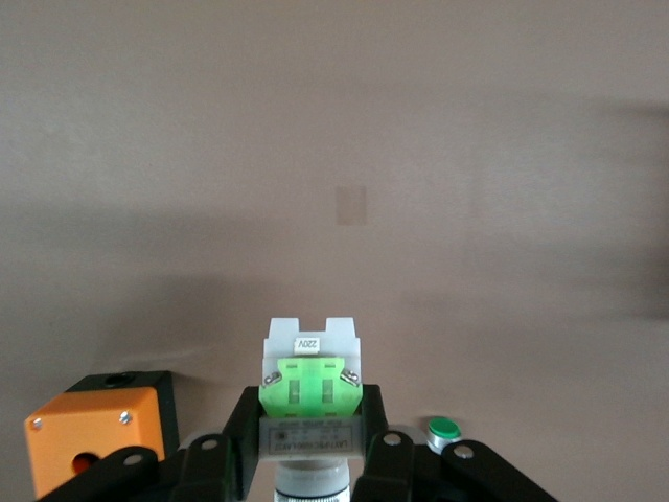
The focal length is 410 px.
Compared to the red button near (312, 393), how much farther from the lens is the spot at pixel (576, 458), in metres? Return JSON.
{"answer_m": 0.202}
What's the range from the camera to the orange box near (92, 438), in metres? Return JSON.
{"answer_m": 0.264}
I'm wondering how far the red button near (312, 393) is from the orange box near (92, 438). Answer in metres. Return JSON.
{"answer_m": 0.203}
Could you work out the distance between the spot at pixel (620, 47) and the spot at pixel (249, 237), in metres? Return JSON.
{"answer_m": 0.316}
